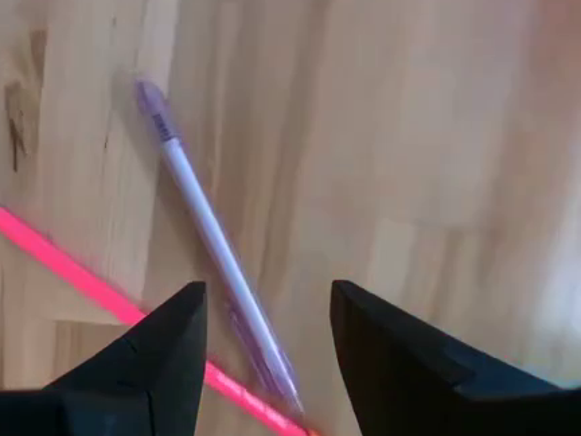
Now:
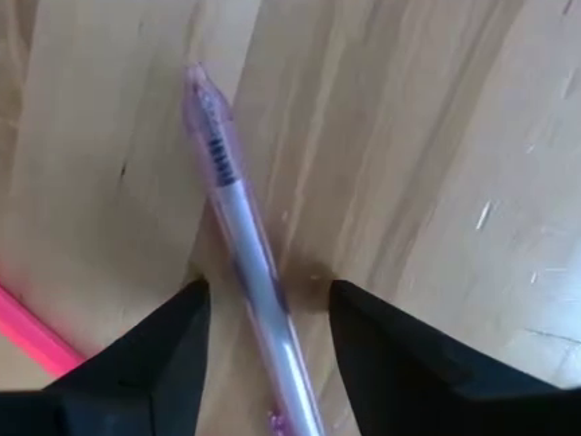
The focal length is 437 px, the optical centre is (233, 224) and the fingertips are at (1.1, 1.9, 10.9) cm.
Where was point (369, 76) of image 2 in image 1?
[245, 71]
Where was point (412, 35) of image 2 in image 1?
[266, 45]
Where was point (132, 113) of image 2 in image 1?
[106, 109]
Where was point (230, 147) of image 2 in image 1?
[168, 119]
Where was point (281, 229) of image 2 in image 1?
[208, 169]
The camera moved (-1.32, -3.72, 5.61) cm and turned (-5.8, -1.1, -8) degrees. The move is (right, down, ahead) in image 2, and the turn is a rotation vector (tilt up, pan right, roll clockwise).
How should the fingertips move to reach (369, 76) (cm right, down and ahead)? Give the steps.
Match in image 1: (245, 71)
Lens distortion: small
With the camera's turn undone = (245, 71) rotated by (5.8, 1.1, 8) degrees = (279, 23)
Parallax in x = 279 − 369 = -90 px
Pixels from centre = 279 − 233 = 46 px
Depth = (focal length × move right − pixels from centre × move ahead) ÷ parallax = (437 × (-1.32) − 46 × 5.61) ÷ (-90) = (-576.84 − 258.06) ÷ (-90) = -834.9 ÷ (-90) = 9.3 cm
Right of the camera = (x − centre x) × depth ÷ focal length = (369 − 233) × 9.3 ÷ 437 = 2.9 cm
Down from the camera = (y − centre y) × depth ÷ focal length = (76 − 224) × 9.3 ÷ 437 = -3.1 cm
Offset = (right, down, depth) − fingertips = (2.9, -3.1, 9.3) − (1.1, 1.9, 10.9) = (1.8, -5.0, -1.6) cm
If I closed now, would that point be between the fingertips? no
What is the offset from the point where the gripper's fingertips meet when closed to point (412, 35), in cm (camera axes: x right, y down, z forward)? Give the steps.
Match in image 1: (266, 45)
Lens distortion: small
With the camera's turn undone = (266, 45) rotated by (5.8, 1.1, 8) degrees = (305, -2)
Parallax in x = 305 − 412 = -107 px
Pixels from centre = 305 − 233 = 72 px
Depth = (focal length × move right − pixels from centre × move ahead) ÷ parallax = (437 × (-1.32) − 72 × 5.61) ÷ (-107) = (-576.84 − 403.92) ÷ (-107) = -980.76 ÷ (-107) = 9.2 cm
Right of the camera = (x − centre x) × depth ÷ focal length = (412 − 233) × 9.2 ÷ 437 = 3.8 cm
Down from the camera = (y − centre y) × depth ÷ focal length = (35 − 224) × 9.2 ÷ 437 = -4.0 cm
Offset = (right, down, depth) − fingertips = (3.8, -4.0, 9.2) − (1.1, 1.9, 10.9) = (2.7, -5.9, -1.7) cm
If I closed now, would that point be between the fingertips? no
